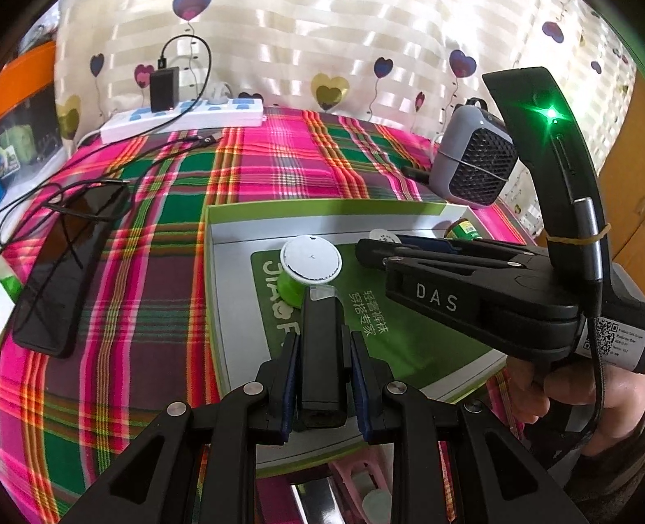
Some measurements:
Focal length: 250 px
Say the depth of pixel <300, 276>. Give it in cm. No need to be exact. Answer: ~13 cm.
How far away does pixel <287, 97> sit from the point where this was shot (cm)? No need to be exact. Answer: ~39 cm.
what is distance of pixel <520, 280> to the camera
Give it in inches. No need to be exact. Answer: ~3 in.
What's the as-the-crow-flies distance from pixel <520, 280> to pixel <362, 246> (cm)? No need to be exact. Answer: ~11 cm.
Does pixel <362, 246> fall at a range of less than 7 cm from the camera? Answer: No.
